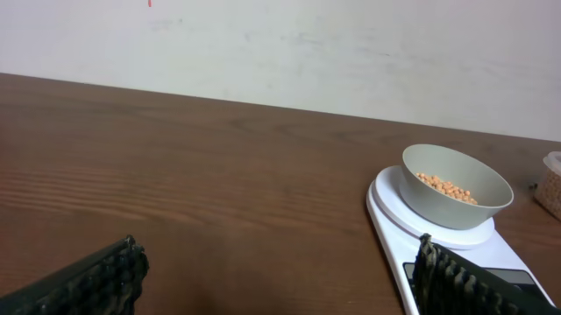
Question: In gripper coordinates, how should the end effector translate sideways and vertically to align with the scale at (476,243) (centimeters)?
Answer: Go 20.8 cm right and 14.4 cm down.

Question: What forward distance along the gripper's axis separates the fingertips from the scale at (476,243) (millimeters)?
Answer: 161 mm.

